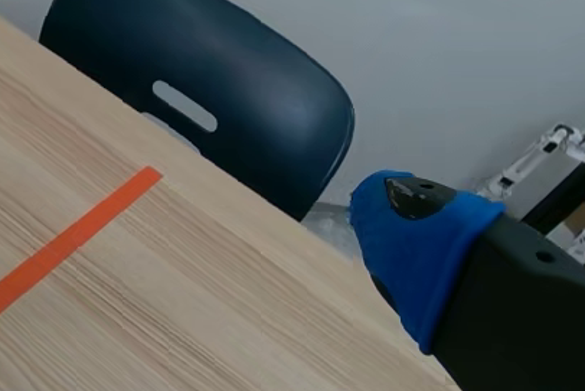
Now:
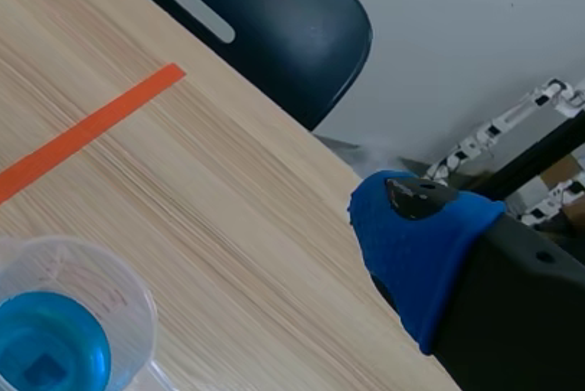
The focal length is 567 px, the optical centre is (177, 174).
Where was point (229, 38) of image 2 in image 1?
[212, 126]
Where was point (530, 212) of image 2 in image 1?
hidden
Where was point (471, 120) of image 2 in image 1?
[480, 175]
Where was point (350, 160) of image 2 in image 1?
hidden
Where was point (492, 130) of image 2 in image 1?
[504, 181]
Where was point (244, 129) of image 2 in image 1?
[227, 228]
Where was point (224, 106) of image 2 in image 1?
[204, 205]
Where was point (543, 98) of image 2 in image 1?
[552, 145]
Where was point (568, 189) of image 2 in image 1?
out of view
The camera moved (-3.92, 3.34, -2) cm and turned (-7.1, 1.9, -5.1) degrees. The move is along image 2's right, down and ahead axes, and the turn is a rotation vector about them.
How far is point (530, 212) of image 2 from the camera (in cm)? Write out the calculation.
In image 1: hidden, so can't triangulate
Depth by eye ≈ 182.4 cm
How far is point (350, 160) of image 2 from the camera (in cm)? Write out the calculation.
In image 1: hidden, so can't triangulate
Depth by eye ≈ 188.8 cm
